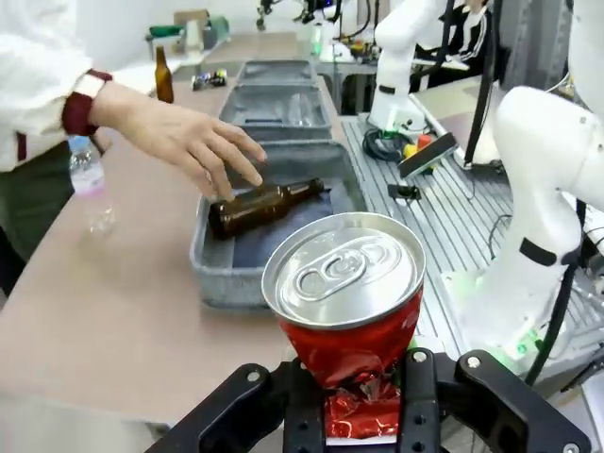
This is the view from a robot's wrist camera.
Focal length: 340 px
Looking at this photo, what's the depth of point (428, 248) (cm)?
68.5 centimetres.
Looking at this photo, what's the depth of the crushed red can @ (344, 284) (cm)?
9.7 centimetres.
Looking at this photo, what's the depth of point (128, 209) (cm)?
54.0 centimetres.
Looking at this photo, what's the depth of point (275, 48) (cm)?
169.3 centimetres.
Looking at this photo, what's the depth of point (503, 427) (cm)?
7.6 centimetres.
